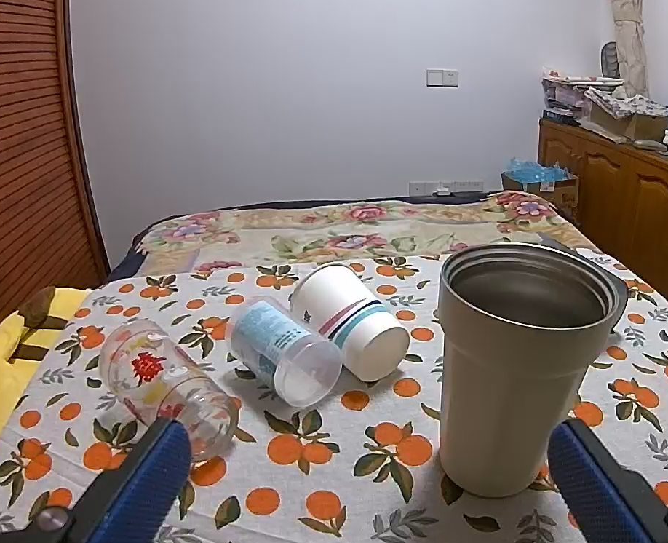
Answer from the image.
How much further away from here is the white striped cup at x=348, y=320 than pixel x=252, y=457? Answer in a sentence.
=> Measured from the camera, the white striped cup at x=348, y=320 sits behind pixel x=252, y=457 by 0.2 ft.
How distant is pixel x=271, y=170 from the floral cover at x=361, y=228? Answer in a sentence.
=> Pixel x=271, y=170 lies at a distance from the floral cover at x=361, y=228 of about 3.4 ft.
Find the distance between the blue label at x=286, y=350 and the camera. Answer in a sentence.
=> From the lens, the blue label at x=286, y=350 is about 1.0 ft away.
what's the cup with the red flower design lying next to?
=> It's lying next to the clear plastic cup with the light blue label.
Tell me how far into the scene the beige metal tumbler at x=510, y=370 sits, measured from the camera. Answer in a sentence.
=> Seen from the camera, the beige metal tumbler at x=510, y=370 lies at a depth of 0.6 ft.
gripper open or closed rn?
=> Open
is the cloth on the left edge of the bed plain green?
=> No, the cloth at the left edge is yellow with dark brown markings.
